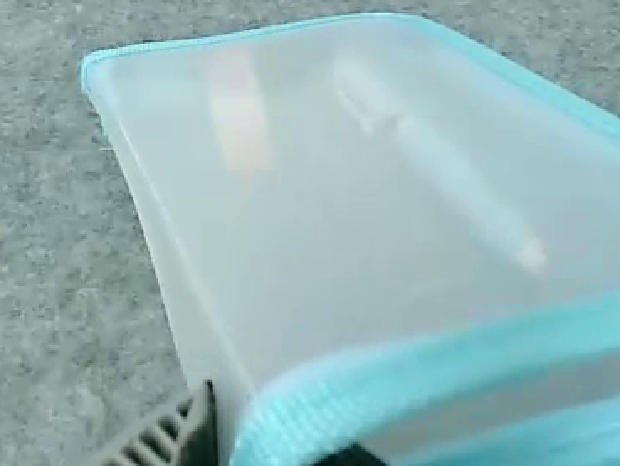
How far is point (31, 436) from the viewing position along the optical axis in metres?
0.193

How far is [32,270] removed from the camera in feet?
0.718

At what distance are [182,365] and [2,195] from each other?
0.086 m

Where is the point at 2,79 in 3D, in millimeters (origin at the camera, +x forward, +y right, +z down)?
(259, -103, -51)

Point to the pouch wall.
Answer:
(442,227)

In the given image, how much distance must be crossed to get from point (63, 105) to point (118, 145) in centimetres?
3.6

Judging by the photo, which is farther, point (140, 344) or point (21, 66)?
point (21, 66)

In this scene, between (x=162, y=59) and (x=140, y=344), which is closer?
(x=140, y=344)

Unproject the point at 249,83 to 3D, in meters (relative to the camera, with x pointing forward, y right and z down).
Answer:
(0.242, -0.019, -0.047)

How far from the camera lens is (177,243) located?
7.42 inches

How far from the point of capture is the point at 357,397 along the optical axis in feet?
0.352

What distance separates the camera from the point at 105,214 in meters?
0.228

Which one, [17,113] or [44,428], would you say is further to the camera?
[17,113]

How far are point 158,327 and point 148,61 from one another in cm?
9.5

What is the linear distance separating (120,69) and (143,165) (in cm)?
5.2

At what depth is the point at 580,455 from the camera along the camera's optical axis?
13.6 cm

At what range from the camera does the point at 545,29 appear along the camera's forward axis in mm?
260

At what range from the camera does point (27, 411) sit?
0.644 feet
